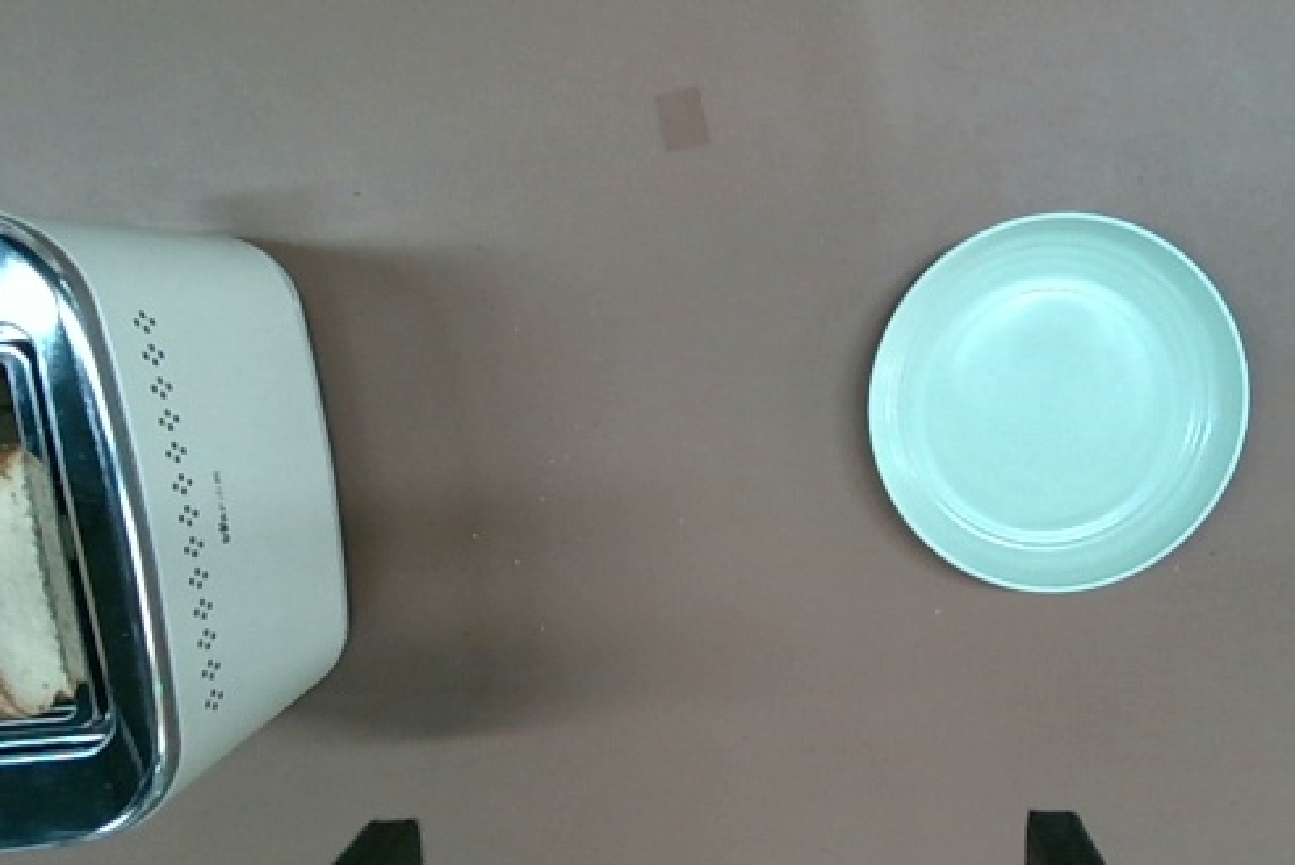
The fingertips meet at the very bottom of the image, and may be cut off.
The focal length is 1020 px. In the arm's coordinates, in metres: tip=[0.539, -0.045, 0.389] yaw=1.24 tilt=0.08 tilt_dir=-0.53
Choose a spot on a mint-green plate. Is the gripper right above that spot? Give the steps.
Mint-green plate: at (1057, 403)
Spot straight below the gripper: (788, 447)
Error right in the picture ~ 0.146 m
Error up in the picture ~ 0.023 m
Picture right, in the arm's axes = (cos(yaw), sin(yaw)) = (cos(1.24), sin(1.24)) = (0.325, 0.946)
Picture up, in the arm's axes = (-sin(yaw), cos(yaw)) = (-0.946, 0.325)
Move = error right * picture right + error up * picture up = 0.146 * (0.325, 0.946) + 0.023 * (-0.946, 0.325) = (0.026, 0.146) m
Goal = tip + move = (0.539, -0.045) + (0.026, 0.146) = (0.565, 0.101) m
Length of the move = sqrt(0.026**2 + 0.146**2) = 0.148 m
Lined up (within 0.02 m)? 0.148 >= 0.02, so no
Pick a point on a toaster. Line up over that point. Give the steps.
Toaster: at (187, 495)
Spot straight below the gripper: (788, 447)
Error right in the picture ~ -0.243 m
Error up in the picture ~ 0.010 m (measured parallel to the ground, though from here the point appears below the landing spot)
Picture right, in the arm's axes = (cos(yaw), sin(yaw)) = (cos(1.24), sin(1.24)) = (0.325, 0.946)
Picture up, in the arm's axes = (-sin(yaw), cos(yaw)) = (-0.946, 0.325)
Move = error right * picture right + error up * picture up = -0.243 * (0.325, 0.946) + 0.010 * (-0.946, 0.325) = (-0.088, -0.227) m
Goal = tip + move = (0.539, -0.045) + (-0.088, -0.227) = (0.451, -0.272) m
Length of the move = sqrt((-0.088)**2 + (-0.227)**2) = 0.243 m
Lined up already (within 0.02 m)? 0.243 >= 0.02, so no
